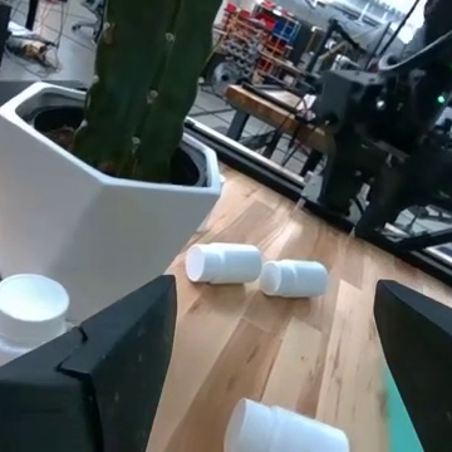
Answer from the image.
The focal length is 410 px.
If the tall green cactus were shoved straight away from the white bottle at (x=23, y=322), which way would it slide in the camera's view, left or right?
right

Suppose a straight sweep across the picture passes the tall green cactus and then the white bottle at (x=23, y=322). Does it end on the right or left side?
left

